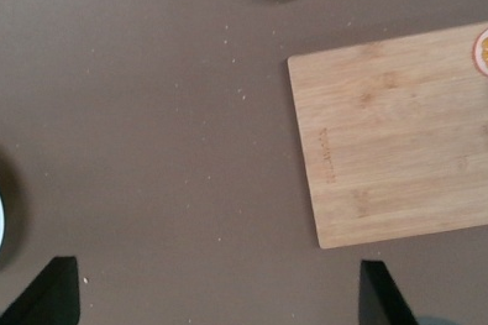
(1) What is the fingertip distance to the rectangular wooden cutting board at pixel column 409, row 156? Reply in plain English.
Solution: Straight-line range from the fingertips to the rectangular wooden cutting board: 43.8 centimetres.
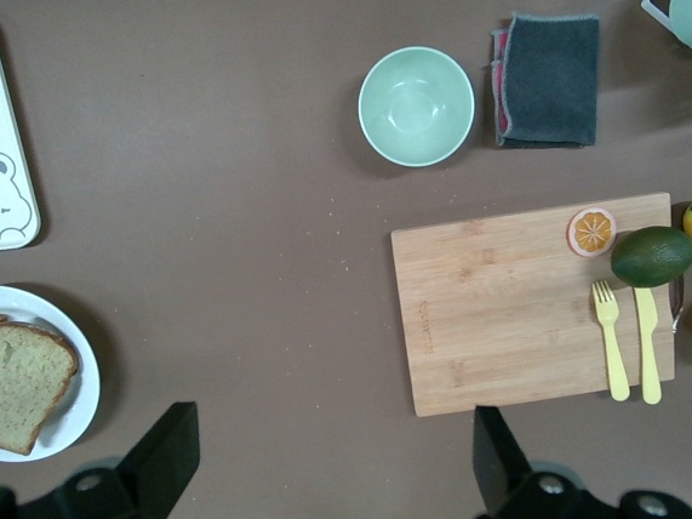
(2) What is the fingertip distance to the rectangular wooden cutting board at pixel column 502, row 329? Reply in plain English.
Solution: Straight-line range from the fingertips to the rectangular wooden cutting board: 44.3 centimetres.
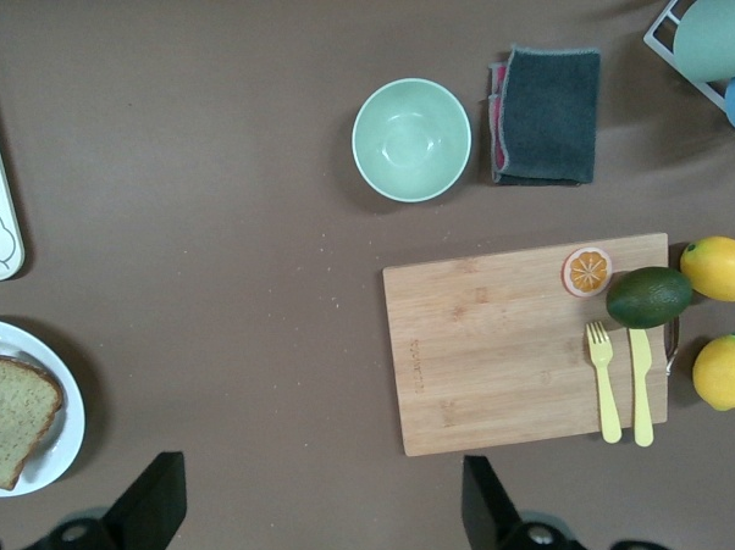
(3) What is the fingertip distance to the rectangular wooden cutting board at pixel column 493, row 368? Reply in plain English.
Solution: Straight-line range from the fingertips to the rectangular wooden cutting board: 43.9 centimetres.
